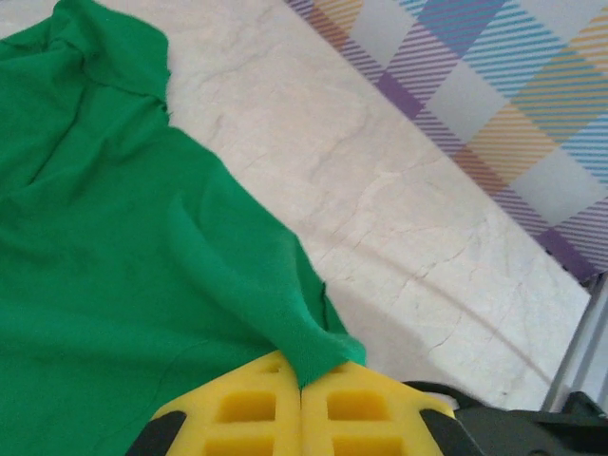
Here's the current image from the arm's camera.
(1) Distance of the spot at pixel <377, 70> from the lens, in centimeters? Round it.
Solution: 61 cm
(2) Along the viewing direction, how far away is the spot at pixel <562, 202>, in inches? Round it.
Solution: 20 in
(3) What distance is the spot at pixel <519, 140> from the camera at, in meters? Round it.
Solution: 0.51 m
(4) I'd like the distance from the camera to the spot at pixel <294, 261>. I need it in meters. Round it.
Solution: 0.35 m
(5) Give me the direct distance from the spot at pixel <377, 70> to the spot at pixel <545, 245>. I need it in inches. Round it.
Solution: 15 in
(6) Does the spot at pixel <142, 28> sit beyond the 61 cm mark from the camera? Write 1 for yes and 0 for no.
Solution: 0
